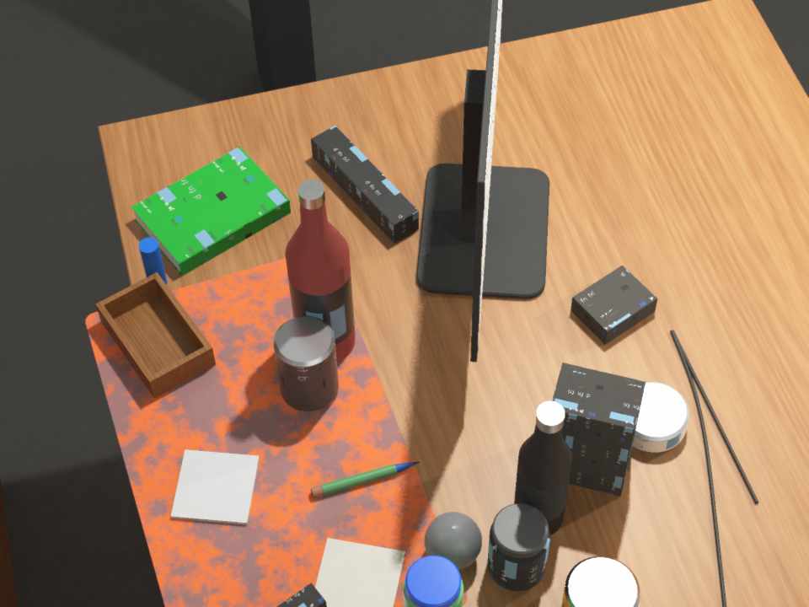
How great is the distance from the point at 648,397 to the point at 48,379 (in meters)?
1.48

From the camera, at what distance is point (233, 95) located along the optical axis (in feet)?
11.21

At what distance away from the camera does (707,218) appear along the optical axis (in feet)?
6.86

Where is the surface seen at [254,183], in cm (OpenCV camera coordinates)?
(-20.4, -16.4, 210.1)

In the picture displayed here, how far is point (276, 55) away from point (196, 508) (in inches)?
58.38

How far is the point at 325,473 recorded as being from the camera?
186.9cm

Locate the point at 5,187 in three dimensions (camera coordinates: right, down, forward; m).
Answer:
(-0.847, -0.246, 3.273)

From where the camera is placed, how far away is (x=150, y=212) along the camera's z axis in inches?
81.63

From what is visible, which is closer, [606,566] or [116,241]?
[606,566]

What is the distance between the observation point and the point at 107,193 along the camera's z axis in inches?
128.33

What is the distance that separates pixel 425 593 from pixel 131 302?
0.61m

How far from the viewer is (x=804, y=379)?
193.8 centimetres

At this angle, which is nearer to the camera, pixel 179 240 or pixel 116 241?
pixel 179 240

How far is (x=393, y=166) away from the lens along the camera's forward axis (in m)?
2.15

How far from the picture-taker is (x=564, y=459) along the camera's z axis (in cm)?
169.8

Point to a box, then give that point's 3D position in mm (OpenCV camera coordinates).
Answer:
(613, 304), at (268, 2, 1972)

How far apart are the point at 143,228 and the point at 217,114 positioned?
0.23m

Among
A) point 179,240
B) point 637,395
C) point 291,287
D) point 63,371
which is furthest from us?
point 63,371
